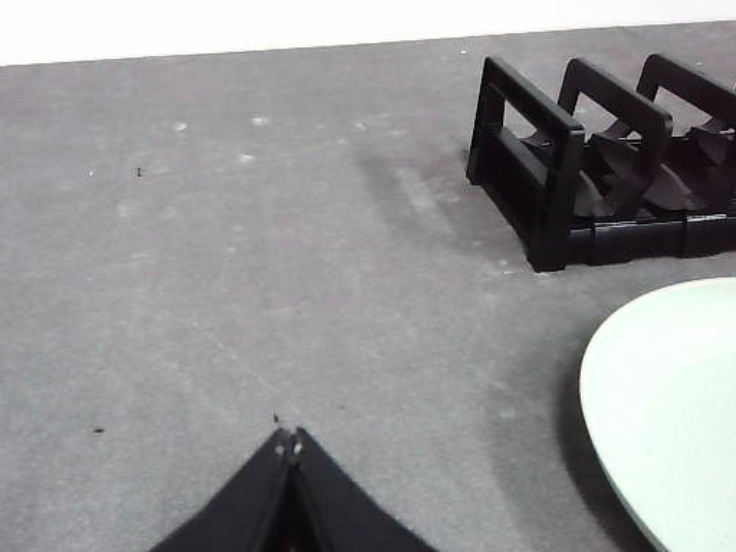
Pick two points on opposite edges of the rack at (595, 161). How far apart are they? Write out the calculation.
Physical size ≈ 11.1 cm
Edges: (601, 69), (604, 263)
Size in pixels = √((604 − 601)² + (263 − 69)²) = 194 px
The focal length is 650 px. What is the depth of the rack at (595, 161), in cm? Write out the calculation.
Distance = focal length × physical size / size in pixels = 650 × 11.1 / 194 = 37.2 cm
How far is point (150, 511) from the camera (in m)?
0.232
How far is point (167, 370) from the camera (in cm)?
29.0
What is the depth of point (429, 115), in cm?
52.2
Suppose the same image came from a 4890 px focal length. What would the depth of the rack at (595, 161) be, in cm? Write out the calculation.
Distance = focal length × physical size / size in pixels = 4890 × 11.1 / 194 = 279.8 cm
